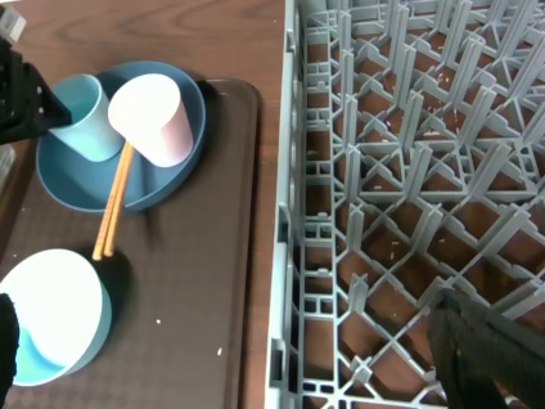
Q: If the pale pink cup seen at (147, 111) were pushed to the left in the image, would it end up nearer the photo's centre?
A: No
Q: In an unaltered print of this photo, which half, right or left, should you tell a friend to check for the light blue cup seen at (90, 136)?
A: Left
